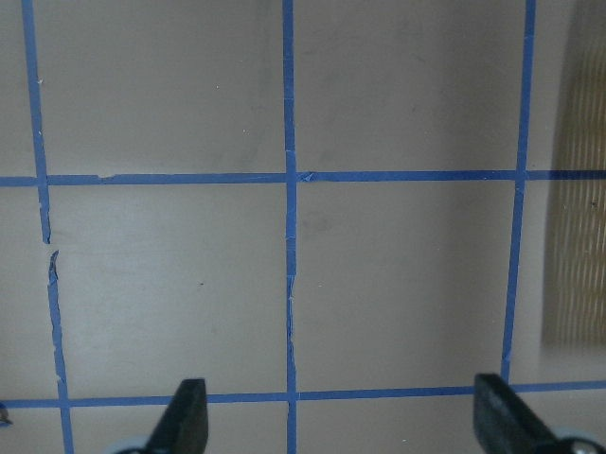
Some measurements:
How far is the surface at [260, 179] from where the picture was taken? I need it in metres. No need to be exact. 0.44
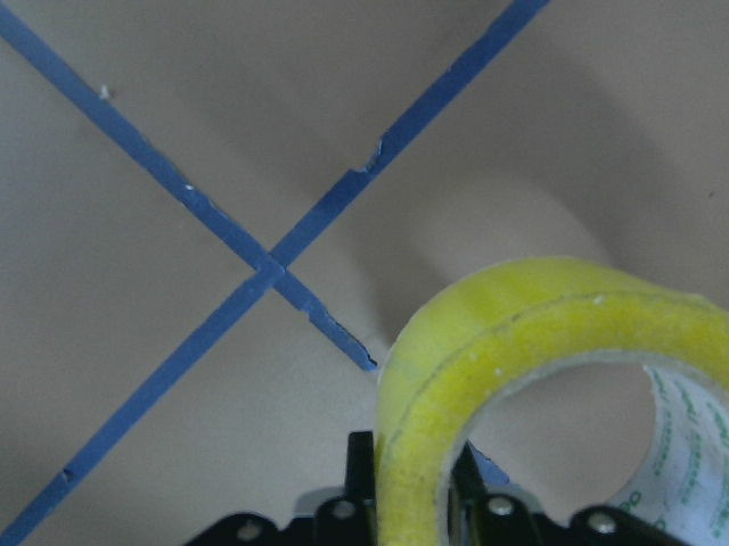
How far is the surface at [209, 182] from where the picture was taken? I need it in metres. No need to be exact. 0.21
